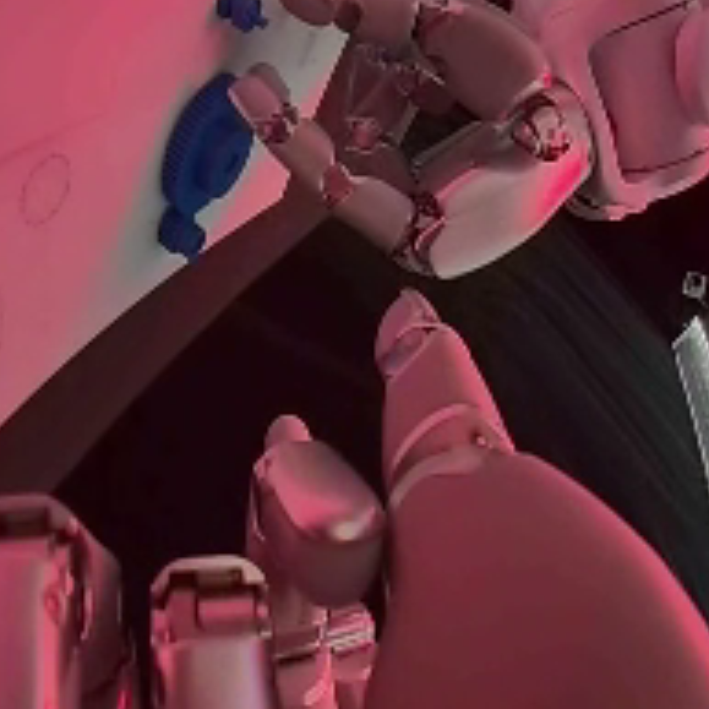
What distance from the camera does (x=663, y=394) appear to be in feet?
7.050

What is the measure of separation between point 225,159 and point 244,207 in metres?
0.115

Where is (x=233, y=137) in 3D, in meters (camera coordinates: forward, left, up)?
(0.247, 0.062, 0.089)

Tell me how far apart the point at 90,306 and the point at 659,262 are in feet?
10.558

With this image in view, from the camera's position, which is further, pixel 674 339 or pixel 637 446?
pixel 674 339

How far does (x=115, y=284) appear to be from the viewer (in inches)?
9.70

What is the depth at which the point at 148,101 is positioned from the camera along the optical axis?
197mm

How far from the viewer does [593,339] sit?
1.816m

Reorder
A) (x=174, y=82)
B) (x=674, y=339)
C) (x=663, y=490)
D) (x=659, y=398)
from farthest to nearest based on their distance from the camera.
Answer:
1. (x=674, y=339)
2. (x=659, y=398)
3. (x=663, y=490)
4. (x=174, y=82)

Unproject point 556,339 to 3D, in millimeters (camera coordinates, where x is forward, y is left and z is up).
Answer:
(1575, -666, 58)

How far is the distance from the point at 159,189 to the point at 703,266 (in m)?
3.357

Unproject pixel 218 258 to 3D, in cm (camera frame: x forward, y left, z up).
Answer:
(39.8, 10.9, 6.4)

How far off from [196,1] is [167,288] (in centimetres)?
17.8

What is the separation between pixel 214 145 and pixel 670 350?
10.661ft

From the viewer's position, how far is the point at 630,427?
161.8 cm

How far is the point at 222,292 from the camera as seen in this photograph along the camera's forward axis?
445mm

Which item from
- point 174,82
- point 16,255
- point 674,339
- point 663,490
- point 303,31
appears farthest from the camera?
point 674,339

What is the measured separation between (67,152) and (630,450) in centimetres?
172.4

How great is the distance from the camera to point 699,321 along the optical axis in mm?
2747

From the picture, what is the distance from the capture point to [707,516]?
1773mm

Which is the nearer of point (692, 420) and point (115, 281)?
point (115, 281)

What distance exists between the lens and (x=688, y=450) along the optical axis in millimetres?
2016

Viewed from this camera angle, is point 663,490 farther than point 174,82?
Yes
